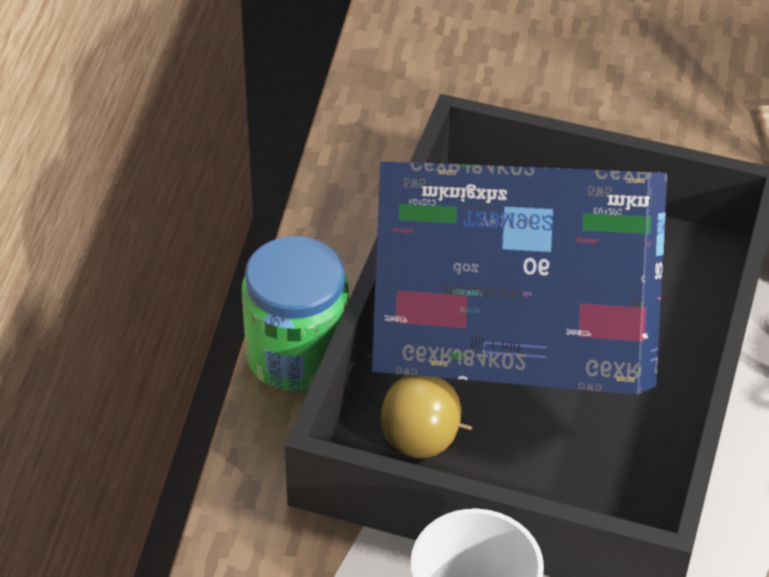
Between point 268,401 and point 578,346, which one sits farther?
point 268,401

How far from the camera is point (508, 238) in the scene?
1.348 m

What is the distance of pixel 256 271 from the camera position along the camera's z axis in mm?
1405

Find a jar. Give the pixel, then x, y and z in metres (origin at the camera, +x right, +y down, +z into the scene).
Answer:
(291, 309), at (-0.070, 0.016, 1.382)

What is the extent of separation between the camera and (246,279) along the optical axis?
55.17 inches

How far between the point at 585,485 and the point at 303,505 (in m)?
0.216

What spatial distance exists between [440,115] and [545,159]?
10.0cm

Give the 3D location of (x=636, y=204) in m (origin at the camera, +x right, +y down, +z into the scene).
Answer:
(0.181, -0.060, 1.311)

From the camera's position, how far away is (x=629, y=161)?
1.554 meters

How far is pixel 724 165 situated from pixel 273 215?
49.97 inches

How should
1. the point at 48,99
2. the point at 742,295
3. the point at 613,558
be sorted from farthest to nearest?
1. the point at 48,99
2. the point at 742,295
3. the point at 613,558

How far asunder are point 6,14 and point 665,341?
60.9 cm

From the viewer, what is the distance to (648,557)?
4.227 feet

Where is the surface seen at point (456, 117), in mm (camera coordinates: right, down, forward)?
(62, -147, 1580)

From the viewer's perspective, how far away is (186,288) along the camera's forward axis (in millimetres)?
2343

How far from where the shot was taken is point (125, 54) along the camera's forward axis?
1900 mm

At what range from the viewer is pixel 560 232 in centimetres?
133.3

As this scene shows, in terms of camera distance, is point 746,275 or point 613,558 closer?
point 613,558
